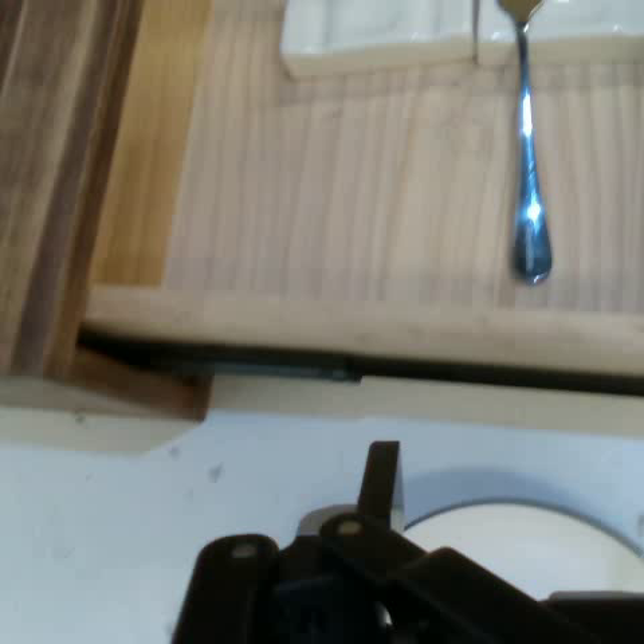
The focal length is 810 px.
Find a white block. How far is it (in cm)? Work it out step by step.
Pixel: (332, 36)
Endpoints: (283, 38), (472, 38)
Span in the image = 472 - 283 = 189 px
Real span ≈ 10.3 cm
Depth = focal length × real span / span in the image = 810 × 10.3 / 189 = 44.1 cm
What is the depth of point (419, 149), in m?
0.433
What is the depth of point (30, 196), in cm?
34.1
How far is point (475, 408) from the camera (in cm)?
42.1
